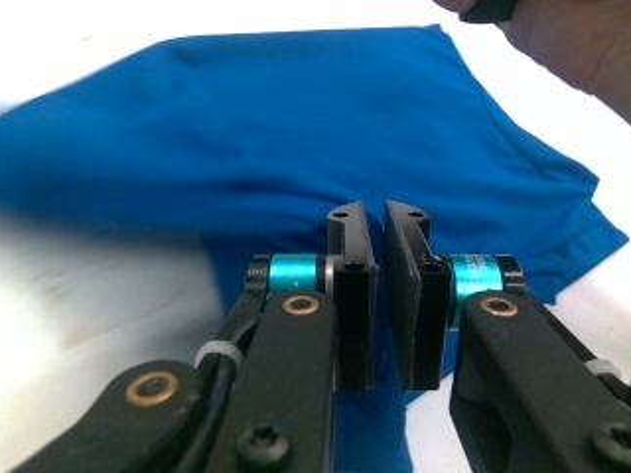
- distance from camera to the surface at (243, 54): 24.4 cm
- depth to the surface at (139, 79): 20.8 cm
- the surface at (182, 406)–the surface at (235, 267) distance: 12.1 cm
